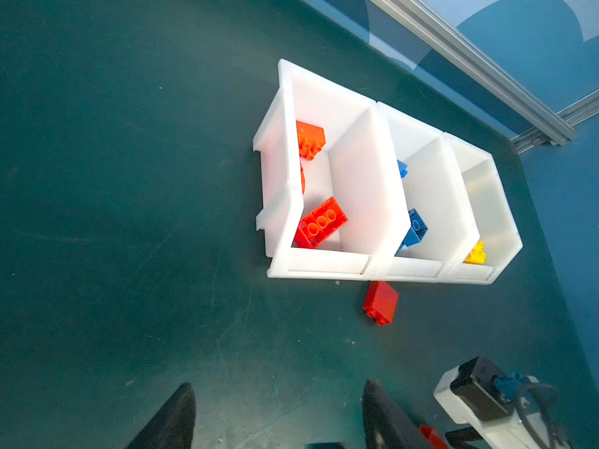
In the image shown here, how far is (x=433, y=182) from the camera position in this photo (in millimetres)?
342

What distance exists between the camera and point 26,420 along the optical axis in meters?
0.130

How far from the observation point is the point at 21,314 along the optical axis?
145 mm

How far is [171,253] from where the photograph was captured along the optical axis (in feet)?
0.668

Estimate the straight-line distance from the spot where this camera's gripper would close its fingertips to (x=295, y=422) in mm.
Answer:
159

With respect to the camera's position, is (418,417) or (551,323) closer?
(418,417)

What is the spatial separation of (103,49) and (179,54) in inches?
2.81

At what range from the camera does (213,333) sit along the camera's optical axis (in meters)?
0.199

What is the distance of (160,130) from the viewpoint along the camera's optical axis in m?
0.236

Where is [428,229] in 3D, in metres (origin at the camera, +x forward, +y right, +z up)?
(0.341, 0.165, -0.007)

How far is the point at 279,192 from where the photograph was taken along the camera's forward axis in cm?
21.2

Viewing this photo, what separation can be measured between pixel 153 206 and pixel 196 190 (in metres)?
0.041

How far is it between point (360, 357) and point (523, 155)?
0.775 meters

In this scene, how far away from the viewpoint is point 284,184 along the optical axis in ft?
0.669

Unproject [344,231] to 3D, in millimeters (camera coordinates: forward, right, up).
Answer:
(300, 51, -9)

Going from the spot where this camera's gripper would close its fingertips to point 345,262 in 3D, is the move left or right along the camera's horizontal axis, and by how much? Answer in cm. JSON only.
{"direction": "right", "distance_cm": 5.2}

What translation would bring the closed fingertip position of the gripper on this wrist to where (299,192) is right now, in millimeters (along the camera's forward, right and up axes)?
(106, 8, 79)

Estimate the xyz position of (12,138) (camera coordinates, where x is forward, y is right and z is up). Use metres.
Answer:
(0.175, -0.215, 0.061)

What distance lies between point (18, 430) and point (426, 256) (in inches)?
15.72

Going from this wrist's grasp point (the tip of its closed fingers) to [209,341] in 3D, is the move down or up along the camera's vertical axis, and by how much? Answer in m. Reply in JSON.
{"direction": "down", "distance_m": 0.033}

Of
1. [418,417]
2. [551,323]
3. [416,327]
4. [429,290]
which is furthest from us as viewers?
[551,323]

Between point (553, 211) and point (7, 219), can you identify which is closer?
point (7, 219)

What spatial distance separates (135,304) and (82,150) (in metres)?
0.127

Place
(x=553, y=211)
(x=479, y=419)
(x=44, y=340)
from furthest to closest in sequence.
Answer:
(x=553, y=211) > (x=479, y=419) > (x=44, y=340)

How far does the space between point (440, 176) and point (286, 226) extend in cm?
23.9

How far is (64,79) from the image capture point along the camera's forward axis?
0.680ft

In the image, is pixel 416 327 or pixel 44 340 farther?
pixel 416 327
